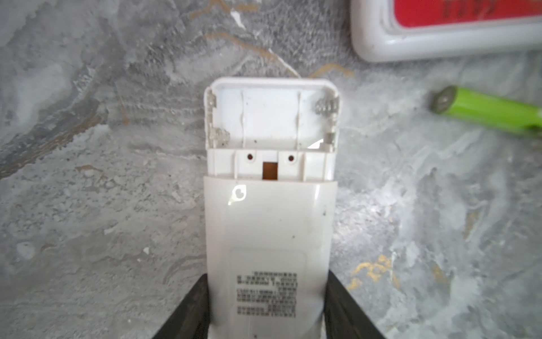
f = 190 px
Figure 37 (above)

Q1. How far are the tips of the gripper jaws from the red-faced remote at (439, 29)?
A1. 114 millimetres

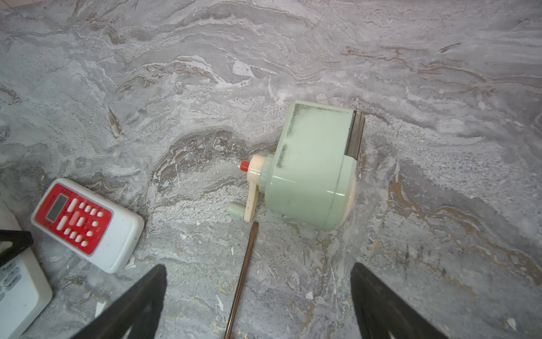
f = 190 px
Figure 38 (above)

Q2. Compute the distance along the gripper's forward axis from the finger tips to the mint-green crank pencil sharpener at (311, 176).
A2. 56 millimetres

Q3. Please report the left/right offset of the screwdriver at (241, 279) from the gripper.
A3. 12 millimetres to the left

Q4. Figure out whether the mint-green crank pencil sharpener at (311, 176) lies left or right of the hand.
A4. right

